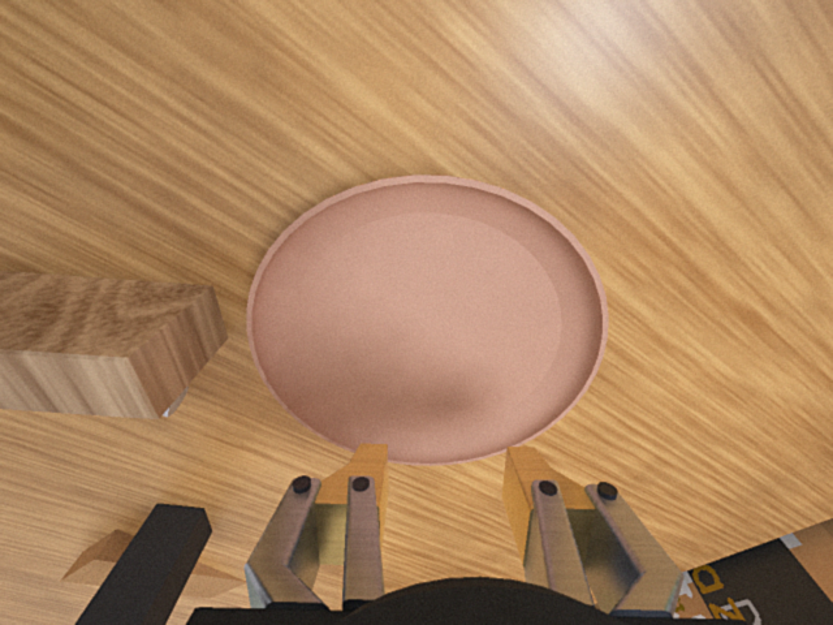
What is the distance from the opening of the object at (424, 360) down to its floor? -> 0.9 centimetres
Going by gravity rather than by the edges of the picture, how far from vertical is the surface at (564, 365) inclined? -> 65 deg
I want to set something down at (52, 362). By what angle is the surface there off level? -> 2 deg
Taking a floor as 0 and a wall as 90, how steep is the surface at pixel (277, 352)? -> 30 deg
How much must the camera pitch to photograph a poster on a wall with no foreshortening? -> 58 deg
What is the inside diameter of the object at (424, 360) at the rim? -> 12.6 centimetres
